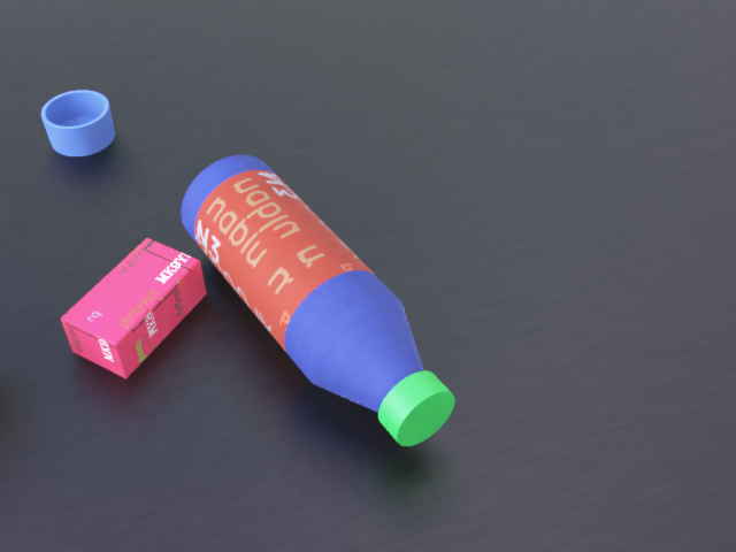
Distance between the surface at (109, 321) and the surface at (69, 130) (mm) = 163
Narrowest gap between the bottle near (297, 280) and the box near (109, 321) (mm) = 5
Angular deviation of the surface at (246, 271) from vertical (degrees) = 28
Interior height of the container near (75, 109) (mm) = 17
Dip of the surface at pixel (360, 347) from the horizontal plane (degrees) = 34
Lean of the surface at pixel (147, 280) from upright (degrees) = 90
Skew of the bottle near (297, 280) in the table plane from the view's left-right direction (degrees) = 55
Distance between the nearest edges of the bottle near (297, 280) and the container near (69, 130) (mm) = 112
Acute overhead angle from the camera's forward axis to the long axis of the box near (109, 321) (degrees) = 30
